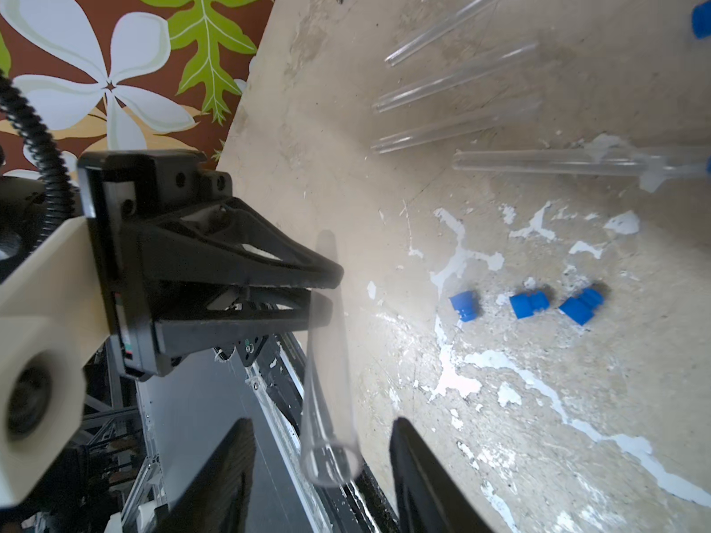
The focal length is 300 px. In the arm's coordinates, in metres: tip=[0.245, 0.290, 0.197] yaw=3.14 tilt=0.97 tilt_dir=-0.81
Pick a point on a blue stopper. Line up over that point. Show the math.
Blue stopper: pixel (461, 300)
Where the gripper would land: (498, 372)
Offset right in the picture ≈ -0.017 m
Offset up in the picture ≈ 0.050 m
Picture right, in the arm's axes = (cos(yaw), sin(yaw)) = (cos(3.14), sin(3.14)) = (-1.000, 0.002)
Picture up, in the arm's axes = (-sin(yaw), cos(yaw)) = (-0.002, -1.000)
Move = offset right × picture right + offset up × picture up = -0.017 × (-1.000, 0.002) + 0.050 × (-0.002, -1.000) = (0.017, -0.050) m
Goal = tip + move = (0.245, 0.290) + (0.017, -0.050) = (0.262, 0.240) m
Distance to move = √(0.017² + (-0.050)²) = 0.053 m
Lined up before moving (within 0.02 m)? 0.053 ≥ 0.02, so no
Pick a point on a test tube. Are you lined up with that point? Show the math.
Test tube: pixel (453, 19)
Where the gripper would land: (498, 372)
Offset right in the picture ≈ -0.007 m
Offset up in the picture ≈ 0.289 m
Picture right, in the arm's axes = (cos(yaw), sin(yaw)) = (cos(3.14), sin(3.14)) = (-1.000, 0.002)
Picture up, in the arm's axes = (-sin(yaw), cos(yaw)) = (-0.002, -1.000)
Move = offset right × picture right + offset up × picture up = -0.007 × (-1.000, 0.002) + 0.289 × (-0.002, -1.000) = (0.006, -0.289) m
Goal = tip + move = (0.245, 0.290) + (0.006, -0.289) = (0.251, 0.001) m
Distance to move = √(0.006² + (-0.289)²) = 0.289 m
Lined up (within 0.02 m)? 0.289 ≥ 0.02, so no
